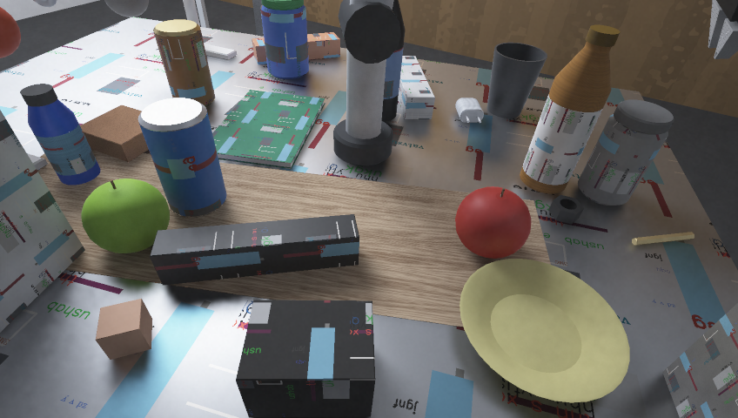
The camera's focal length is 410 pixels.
The bottle at pixel <570, 114>: how much farther than the box at pixel <255, 248>?
Depth difference is 8.1 centimeters.
The point at <325, 99>: how much farther than the can at pixel <184, 155>?
Depth difference is 29.8 centimeters.
The point at <38, 199>: how much farther than the point at <105, 413>?
Depth difference is 5.6 centimeters.
The point at <135, 165>: how much farther than the point at <730, 336>?
Depth difference is 25.3 centimeters.
The point at <558, 10>: how much farther than the point at <549, 360>?
Depth difference is 188.8 centimeters.
Roughly how far is the can at pixel <184, 155> from the bottle at pixel <570, 114> in the actual scene?
About 43.0 centimeters.
